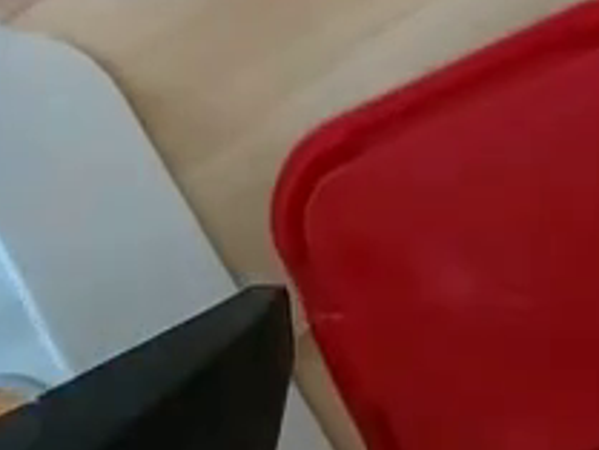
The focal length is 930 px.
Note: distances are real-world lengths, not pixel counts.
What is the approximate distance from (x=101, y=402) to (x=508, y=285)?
36 mm

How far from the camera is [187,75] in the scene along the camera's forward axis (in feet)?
0.61

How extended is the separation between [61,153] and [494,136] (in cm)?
9.3

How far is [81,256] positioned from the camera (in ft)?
0.49

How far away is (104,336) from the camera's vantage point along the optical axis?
142mm

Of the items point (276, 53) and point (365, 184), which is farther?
point (276, 53)

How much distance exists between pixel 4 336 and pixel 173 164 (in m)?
0.05

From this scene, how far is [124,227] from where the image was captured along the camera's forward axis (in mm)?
162

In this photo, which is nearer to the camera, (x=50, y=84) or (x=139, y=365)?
(x=139, y=365)

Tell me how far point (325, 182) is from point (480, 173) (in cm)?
1.5

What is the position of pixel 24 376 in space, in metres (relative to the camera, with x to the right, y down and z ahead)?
(-0.052, 0.029, 0.202)

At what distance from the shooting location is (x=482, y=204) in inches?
3.35

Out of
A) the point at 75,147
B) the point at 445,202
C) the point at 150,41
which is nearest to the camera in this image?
the point at 445,202

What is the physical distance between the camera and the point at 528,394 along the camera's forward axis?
0.09 m

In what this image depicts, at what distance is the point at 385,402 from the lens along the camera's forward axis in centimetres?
9.1

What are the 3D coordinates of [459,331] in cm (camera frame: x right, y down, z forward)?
(1.5, 1.0, 8.8)

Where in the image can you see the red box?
(588, 310)

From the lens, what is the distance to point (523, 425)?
8.7 centimetres
